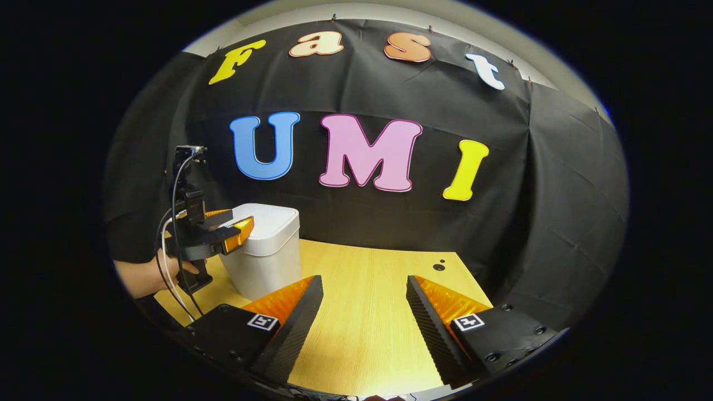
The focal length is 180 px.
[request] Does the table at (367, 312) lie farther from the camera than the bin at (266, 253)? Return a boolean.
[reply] true
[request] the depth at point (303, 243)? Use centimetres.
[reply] 80.7 centimetres
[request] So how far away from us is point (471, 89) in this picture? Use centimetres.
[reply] 51.9 centimetres
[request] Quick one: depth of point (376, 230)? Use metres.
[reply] 0.806 metres
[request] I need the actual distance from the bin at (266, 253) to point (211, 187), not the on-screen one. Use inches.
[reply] 26.0 inches
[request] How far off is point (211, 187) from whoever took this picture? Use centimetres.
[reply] 64.3 centimetres
